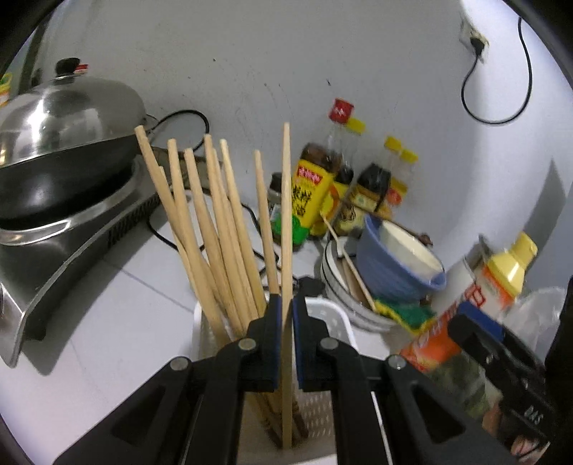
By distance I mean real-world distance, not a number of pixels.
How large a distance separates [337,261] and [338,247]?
24 millimetres

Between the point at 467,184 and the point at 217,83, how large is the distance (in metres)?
0.615

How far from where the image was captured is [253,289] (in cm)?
11.6

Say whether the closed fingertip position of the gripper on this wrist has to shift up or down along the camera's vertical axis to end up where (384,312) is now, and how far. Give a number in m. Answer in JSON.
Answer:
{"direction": "down", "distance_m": 0.057}

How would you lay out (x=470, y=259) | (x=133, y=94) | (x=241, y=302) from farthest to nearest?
(x=470, y=259) → (x=133, y=94) → (x=241, y=302)

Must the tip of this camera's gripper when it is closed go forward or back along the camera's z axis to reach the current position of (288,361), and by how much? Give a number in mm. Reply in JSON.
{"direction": "back", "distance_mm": 25}

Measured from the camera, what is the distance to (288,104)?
0.357 m

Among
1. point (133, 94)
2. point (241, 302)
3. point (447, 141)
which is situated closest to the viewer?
point (241, 302)

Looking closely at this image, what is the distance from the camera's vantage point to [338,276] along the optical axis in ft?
1.082

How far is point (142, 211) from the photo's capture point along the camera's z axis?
0.283 metres

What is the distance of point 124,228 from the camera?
24.7 cm

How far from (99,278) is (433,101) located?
0.655 meters

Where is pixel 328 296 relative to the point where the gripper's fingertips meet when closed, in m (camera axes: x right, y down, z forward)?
(0.064, 0.041, 0.177)

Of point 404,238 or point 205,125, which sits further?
point 205,125

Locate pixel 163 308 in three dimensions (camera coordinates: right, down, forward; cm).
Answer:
(-13.9, 7.4, 21.8)

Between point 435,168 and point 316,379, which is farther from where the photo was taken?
point 435,168

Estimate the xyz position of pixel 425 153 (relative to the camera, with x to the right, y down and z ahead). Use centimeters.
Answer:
(30.8, -19.6, 37.4)

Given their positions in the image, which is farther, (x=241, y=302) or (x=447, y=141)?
(x=447, y=141)

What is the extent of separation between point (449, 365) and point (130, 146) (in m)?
0.473

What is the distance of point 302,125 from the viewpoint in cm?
37.9

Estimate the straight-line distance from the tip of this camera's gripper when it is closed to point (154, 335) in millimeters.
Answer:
160

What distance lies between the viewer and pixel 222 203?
0.110 meters

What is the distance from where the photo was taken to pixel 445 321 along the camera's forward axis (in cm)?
18.2

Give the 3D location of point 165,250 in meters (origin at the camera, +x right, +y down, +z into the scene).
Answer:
(-0.173, 0.009, 0.289)

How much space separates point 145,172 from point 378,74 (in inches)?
17.83

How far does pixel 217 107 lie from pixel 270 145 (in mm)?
137

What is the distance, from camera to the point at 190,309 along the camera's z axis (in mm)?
232
